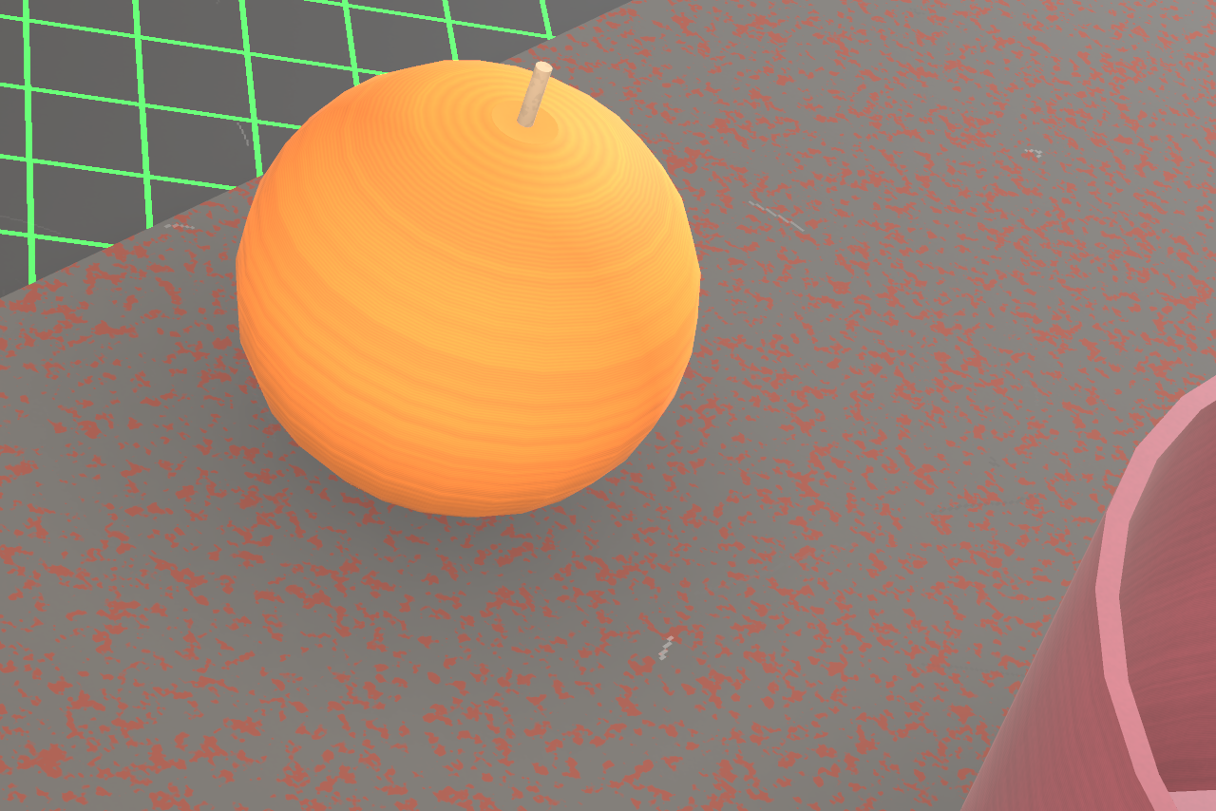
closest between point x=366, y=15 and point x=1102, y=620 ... point x=1102, y=620
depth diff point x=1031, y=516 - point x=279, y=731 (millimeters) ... 85
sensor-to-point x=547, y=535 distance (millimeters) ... 523
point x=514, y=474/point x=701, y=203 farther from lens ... point x=701, y=203
